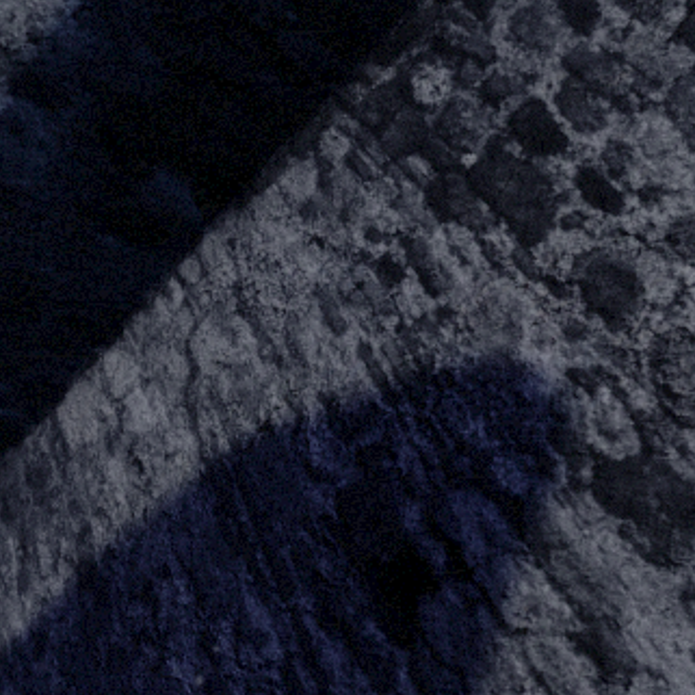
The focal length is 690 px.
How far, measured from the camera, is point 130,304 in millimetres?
2858

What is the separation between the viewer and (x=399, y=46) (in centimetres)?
242

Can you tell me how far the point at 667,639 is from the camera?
5.10 feet

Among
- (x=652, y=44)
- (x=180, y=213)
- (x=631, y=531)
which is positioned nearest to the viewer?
(x=631, y=531)

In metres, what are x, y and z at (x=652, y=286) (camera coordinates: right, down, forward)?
(0.79, -0.15, 1.76)

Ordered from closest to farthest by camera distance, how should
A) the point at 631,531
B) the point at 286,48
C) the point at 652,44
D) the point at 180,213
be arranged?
the point at 631,531 < the point at 652,44 < the point at 286,48 < the point at 180,213

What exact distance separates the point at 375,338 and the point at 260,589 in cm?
88

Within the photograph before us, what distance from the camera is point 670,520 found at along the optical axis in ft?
5.28

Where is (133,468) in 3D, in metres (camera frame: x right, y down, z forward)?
(-0.81, 0.46, 2.65)

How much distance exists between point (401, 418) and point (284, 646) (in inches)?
30.8

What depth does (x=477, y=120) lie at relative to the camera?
2171 millimetres

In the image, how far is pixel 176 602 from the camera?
7.81 feet

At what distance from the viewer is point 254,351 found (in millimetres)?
2455

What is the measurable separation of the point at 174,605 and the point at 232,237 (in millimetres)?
1339

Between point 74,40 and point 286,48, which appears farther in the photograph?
point 286,48

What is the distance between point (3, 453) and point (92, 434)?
1.96 ft

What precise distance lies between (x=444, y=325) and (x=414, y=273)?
210 mm

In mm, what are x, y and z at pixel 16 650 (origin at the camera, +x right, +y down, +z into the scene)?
(-1309, 1205, 2773)

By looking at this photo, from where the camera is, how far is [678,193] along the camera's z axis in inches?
70.0

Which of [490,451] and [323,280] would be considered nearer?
[490,451]

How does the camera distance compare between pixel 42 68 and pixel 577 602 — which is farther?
pixel 42 68

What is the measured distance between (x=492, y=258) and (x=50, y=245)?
153 cm

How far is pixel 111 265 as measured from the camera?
8.74 feet
